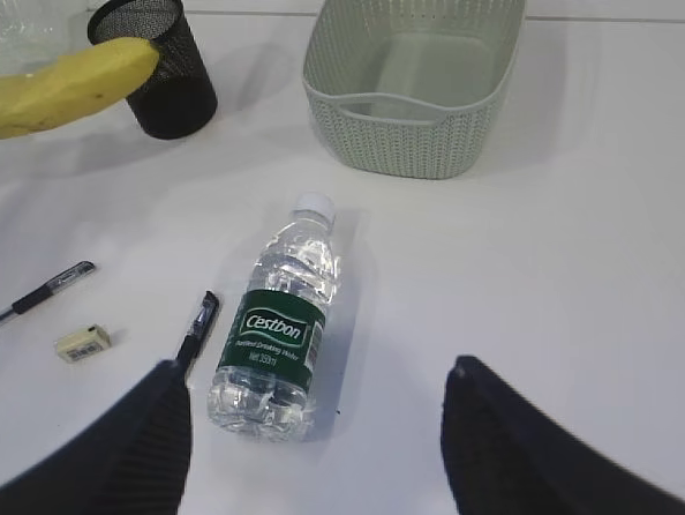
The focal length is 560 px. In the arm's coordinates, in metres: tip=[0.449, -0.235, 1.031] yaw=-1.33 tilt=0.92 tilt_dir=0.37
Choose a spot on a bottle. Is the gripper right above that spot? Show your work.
Bottle: pixel (278, 331)
Spot straight below the gripper: (376, 491)
Gap right in the image ≈ -0.052 m
Gap up in the image ≈ 0.087 m
Image right, in the arm's axes = (cos(yaw), sin(yaw)) = (cos(-1.33), sin(-1.33)) = (0.238, -0.971)
Image up, in the arm's axes = (-sin(yaw), cos(yaw)) = (0.971, 0.238)
Move = gap right · image right + gap up · image up = -0.052 · (0.238, -0.971) + 0.087 · (0.971, 0.238) = (0.072, 0.071) m
Goal = tip + move = (0.449, -0.235) + (0.072, 0.071) = (0.521, -0.164) m
Length of the move = √(0.072² + 0.071²) = 0.101 m
Lined up (within 0.02 m)? 0.101 ≥ 0.02, so no
